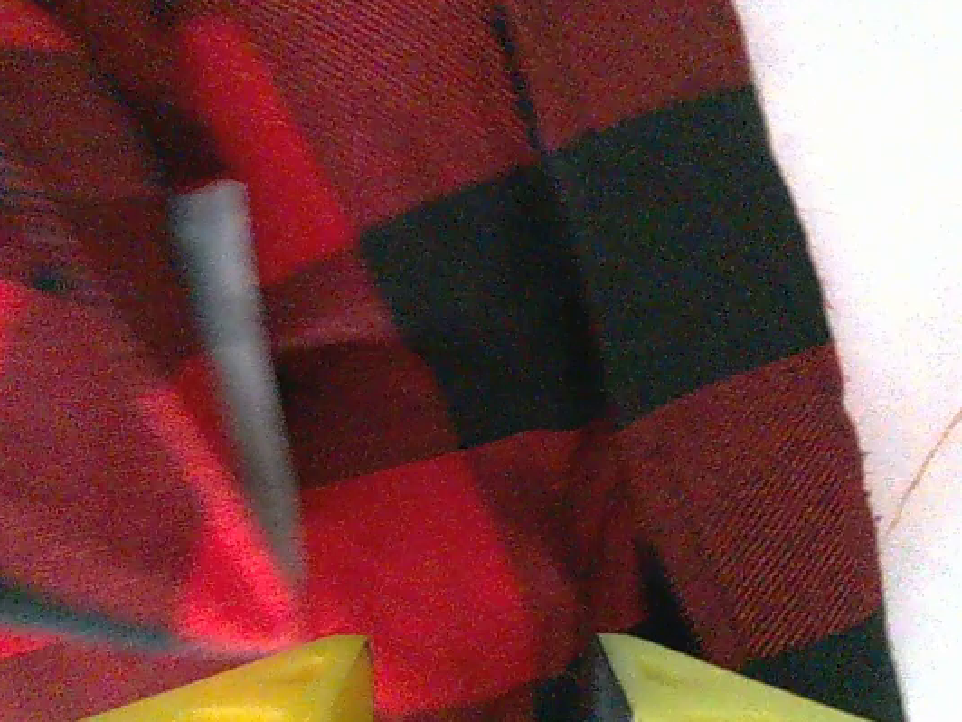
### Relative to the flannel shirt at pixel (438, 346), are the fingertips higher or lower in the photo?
lower

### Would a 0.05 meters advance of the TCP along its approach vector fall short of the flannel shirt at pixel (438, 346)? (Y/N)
N

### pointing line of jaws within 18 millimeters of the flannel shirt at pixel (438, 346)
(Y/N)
N

